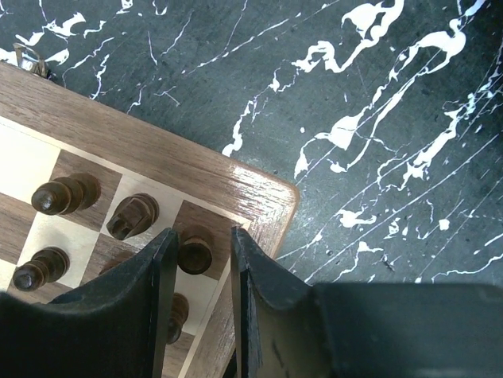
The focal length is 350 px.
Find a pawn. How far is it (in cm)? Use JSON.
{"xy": [47, 266], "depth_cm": 14.8}
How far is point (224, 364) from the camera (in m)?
0.17
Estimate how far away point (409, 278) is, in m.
0.20
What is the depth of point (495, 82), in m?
0.19
